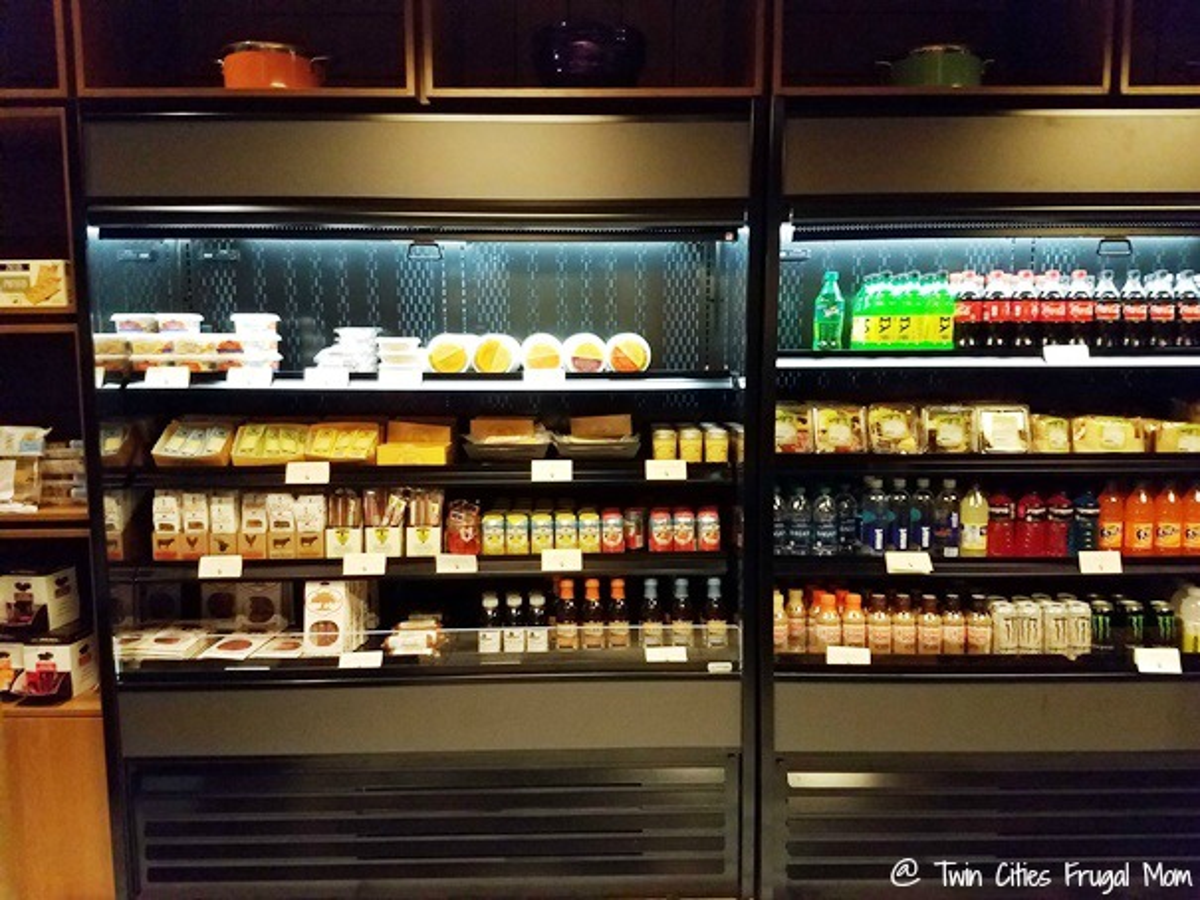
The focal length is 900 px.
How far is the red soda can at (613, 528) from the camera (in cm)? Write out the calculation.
Edges: (613, 507), (613, 554)
True span ≈ 13.0 cm
Apparent span = 554 - 507 = 47 px
Distance from the camera = focal length × true span / apparent span = 900 × 13.0 / 47 = 248.9 cm
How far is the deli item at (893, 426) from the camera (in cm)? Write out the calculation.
Edges: (866, 429), (920, 429)
True span ≈ 15.7 cm
Apparent span = 920 - 866 = 54 px
Distance from the camera = focal length × true span / apparent span = 900 × 15.7 / 54 = 261.7 cm
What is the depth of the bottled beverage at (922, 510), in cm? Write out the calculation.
Edges: (921, 477), (921, 550)
True span ≈ 20.4 cm
Apparent span = 550 - 477 = 73 px
Distance from the camera = focal length × true span / apparent span = 900 × 20.4 / 73 = 251.5 cm
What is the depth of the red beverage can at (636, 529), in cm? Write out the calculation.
Edges: (634, 507), (635, 551)
True span ≈ 12.4 cm
Apparent span = √((635 - 634)² + (551 - 507)²) = 44 px
Distance from the camera = focal length × true span / apparent span = 900 × 12.4 / 44 = 253.6 cm
